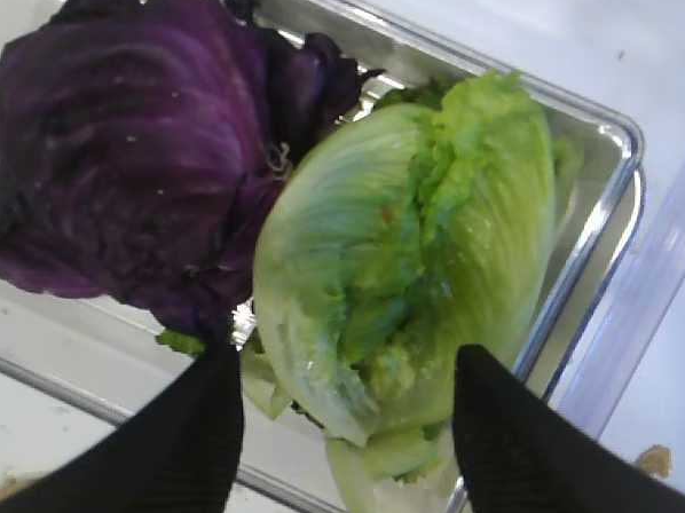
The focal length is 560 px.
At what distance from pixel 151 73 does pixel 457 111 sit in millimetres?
86

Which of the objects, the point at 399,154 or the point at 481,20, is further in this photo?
the point at 481,20

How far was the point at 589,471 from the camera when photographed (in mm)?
74

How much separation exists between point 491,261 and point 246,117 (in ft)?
0.264

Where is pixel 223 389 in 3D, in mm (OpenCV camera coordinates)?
(-22, 24, 104)

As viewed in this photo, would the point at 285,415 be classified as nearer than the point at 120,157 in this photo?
No

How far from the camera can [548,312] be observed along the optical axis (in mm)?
194

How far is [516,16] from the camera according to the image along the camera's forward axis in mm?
191

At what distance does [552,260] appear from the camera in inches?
7.47

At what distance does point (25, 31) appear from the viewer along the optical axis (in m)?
0.201

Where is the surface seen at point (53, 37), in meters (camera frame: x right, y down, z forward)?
(-0.084, -0.064, 0.162)

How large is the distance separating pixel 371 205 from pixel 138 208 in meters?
0.069

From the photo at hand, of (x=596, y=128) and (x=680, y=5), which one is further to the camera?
(x=680, y=5)

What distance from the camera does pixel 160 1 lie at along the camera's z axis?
157 millimetres

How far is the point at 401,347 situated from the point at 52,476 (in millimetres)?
115

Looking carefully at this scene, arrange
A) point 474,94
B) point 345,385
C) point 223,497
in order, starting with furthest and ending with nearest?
1. point 345,385
2. point 474,94
3. point 223,497

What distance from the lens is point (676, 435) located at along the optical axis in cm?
20.7

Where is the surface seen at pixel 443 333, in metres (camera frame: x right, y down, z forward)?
(0.031, 0.023, 0.170)

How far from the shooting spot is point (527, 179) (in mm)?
152

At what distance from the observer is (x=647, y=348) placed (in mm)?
203

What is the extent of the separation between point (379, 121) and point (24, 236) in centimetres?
13.1

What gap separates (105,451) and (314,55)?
0.127 metres

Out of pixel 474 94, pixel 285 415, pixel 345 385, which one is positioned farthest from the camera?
pixel 285 415
